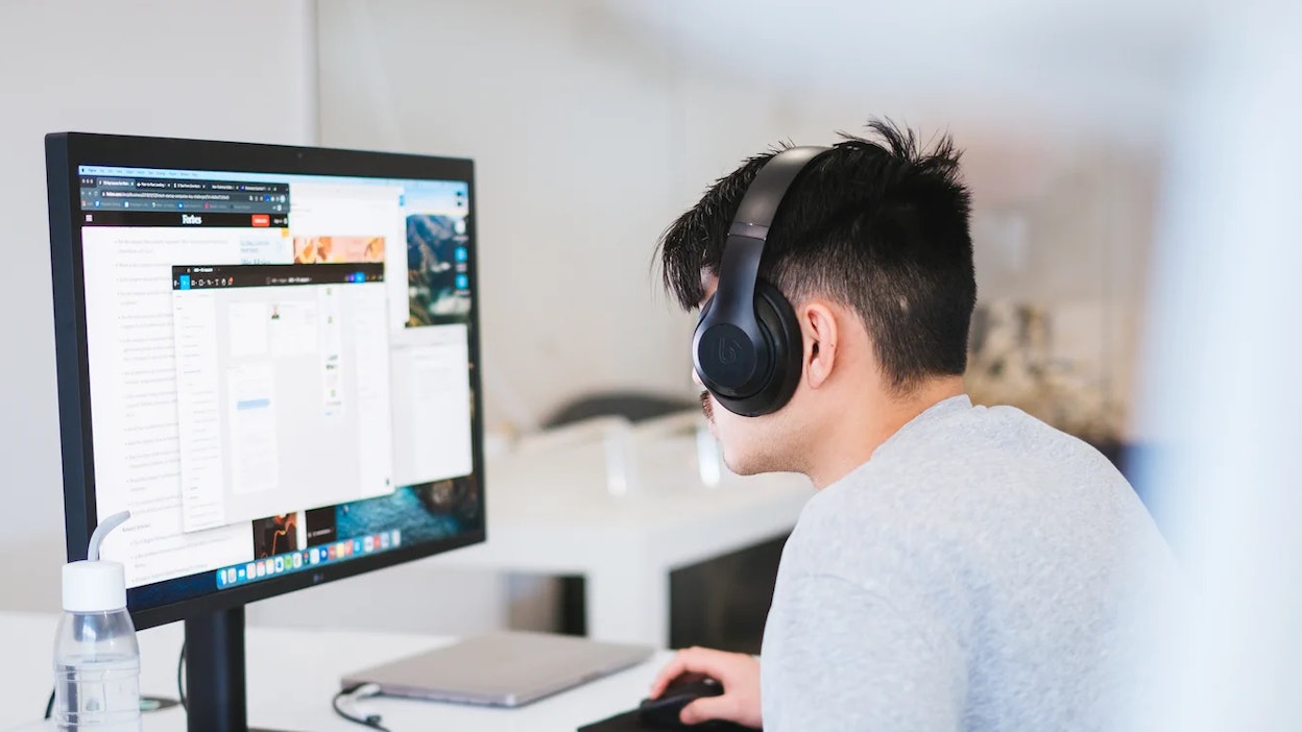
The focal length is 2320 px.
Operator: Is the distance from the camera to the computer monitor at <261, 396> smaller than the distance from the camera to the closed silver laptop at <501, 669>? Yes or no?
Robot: Yes
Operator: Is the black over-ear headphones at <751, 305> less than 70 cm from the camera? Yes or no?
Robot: No
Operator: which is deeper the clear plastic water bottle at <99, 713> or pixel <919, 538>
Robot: The clear plastic water bottle at <99, 713>
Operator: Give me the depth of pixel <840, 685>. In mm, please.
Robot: 1475 mm
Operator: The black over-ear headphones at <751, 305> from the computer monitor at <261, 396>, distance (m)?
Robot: 0.446 m
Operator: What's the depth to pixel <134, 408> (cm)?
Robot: 178.5 cm
